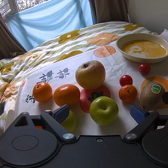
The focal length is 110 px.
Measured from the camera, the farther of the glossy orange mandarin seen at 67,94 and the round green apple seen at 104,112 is the glossy orange mandarin.
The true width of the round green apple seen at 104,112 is 2in.
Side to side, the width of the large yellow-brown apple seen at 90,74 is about 3in.
